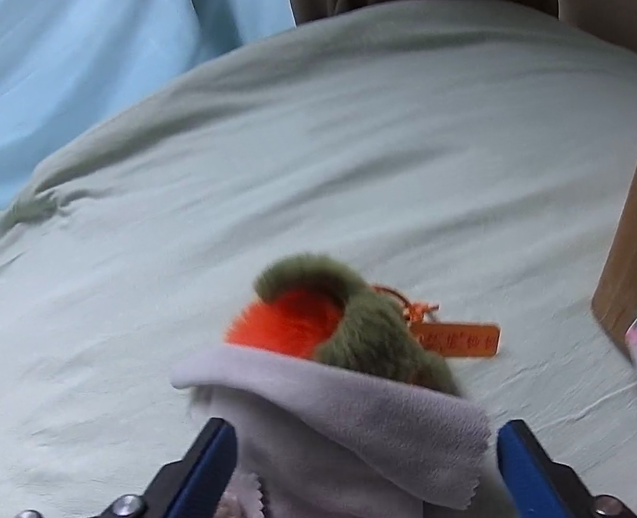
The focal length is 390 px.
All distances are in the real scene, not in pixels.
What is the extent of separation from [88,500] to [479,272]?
0.223 metres

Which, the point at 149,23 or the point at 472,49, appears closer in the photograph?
the point at 472,49

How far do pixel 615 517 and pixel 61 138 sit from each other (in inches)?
35.95

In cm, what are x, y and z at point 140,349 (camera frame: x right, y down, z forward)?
(-10.0, 4.6, 19.6)

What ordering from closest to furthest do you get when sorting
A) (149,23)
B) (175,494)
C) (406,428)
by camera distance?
(175,494) → (406,428) → (149,23)

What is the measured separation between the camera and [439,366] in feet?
0.412

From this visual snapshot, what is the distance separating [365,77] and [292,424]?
360 millimetres

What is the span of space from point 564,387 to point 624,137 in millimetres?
232

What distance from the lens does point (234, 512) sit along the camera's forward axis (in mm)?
114

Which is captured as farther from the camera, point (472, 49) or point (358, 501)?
point (472, 49)

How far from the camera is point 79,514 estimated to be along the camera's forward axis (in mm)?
134

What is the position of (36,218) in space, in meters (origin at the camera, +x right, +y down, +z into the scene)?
(-0.344, -0.065, 0.384)

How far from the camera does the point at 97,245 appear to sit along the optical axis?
29.0 cm

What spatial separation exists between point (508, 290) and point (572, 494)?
4.50 inches

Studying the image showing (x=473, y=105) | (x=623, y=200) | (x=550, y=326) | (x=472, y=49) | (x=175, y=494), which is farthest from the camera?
(x=472, y=49)

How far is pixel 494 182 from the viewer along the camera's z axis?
0.706 feet

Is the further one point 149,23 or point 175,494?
point 149,23

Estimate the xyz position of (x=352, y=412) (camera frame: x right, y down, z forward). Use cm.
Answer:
(0.9, 4.0, 9.7)

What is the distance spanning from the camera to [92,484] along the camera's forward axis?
0.144 meters

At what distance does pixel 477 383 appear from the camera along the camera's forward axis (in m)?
0.137

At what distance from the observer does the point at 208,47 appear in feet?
2.283

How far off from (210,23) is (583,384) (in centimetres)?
82.8

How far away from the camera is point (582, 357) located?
0.130 m
